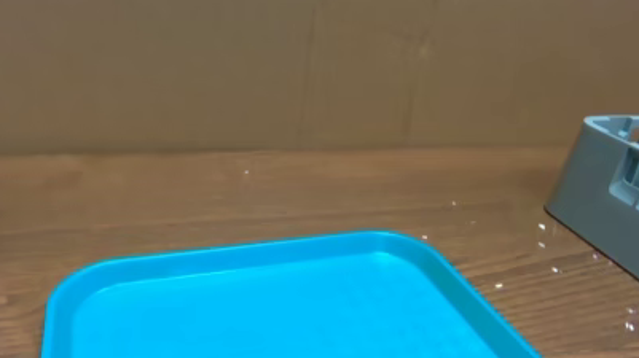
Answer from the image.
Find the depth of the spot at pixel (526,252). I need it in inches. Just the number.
19.4
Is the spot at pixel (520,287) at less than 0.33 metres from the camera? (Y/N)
N.
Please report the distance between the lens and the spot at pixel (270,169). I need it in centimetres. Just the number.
59.3
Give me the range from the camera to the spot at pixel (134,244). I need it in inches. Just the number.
16.9
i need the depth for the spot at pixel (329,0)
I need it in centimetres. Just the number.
58.6
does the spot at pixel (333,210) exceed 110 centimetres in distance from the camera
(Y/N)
N.
